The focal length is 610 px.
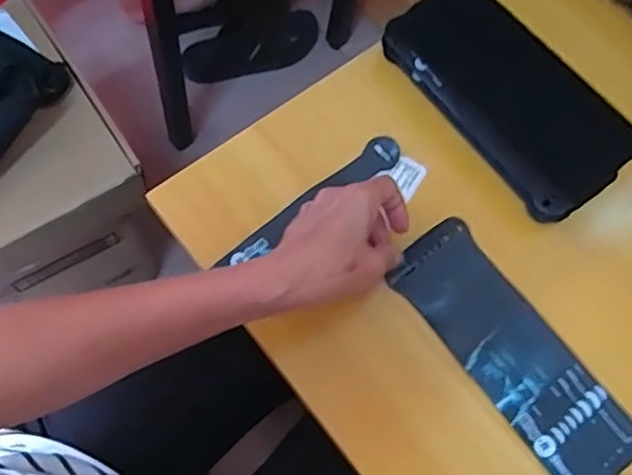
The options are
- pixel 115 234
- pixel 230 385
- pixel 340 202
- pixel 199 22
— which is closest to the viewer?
pixel 340 202

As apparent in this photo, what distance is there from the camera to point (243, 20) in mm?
1118

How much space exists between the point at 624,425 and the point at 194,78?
0.89 meters

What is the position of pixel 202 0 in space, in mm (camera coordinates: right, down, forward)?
(-209, -434, 1111)

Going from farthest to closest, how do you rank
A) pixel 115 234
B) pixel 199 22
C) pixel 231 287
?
pixel 199 22 > pixel 115 234 > pixel 231 287

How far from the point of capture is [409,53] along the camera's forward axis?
51.5cm

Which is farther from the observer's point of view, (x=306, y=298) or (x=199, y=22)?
(x=199, y=22)

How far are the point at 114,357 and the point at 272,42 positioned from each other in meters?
0.90

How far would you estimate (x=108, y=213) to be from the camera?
64.9 cm

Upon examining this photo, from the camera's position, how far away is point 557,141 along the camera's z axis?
0.50 m

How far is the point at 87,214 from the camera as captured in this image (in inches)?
24.66

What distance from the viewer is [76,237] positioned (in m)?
0.66

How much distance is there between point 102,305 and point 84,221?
32.8 cm

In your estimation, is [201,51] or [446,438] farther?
[201,51]

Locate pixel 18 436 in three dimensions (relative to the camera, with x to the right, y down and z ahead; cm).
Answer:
(-22.6, 15.1, 45.1)

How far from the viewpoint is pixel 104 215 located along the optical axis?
2.129 ft

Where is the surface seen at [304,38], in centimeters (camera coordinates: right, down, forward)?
(-2.2, -36.7, 113.5)

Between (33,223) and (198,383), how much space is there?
244 millimetres

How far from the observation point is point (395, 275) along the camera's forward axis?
455 mm

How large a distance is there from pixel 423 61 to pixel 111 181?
32.7cm

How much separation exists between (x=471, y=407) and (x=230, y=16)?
2.884ft

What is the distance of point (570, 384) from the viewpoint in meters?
0.45
